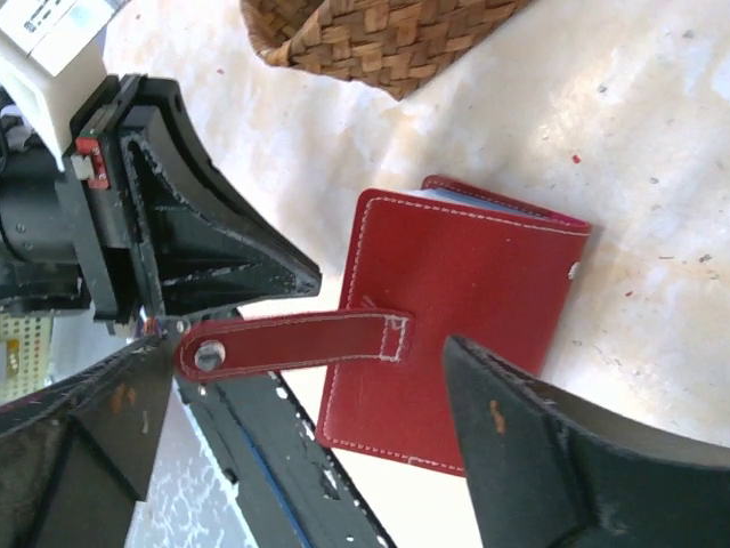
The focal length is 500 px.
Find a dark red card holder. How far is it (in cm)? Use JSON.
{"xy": [460, 268], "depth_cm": 18.0}
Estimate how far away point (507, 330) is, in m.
0.180
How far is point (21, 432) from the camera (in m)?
0.077
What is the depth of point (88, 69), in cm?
18.0
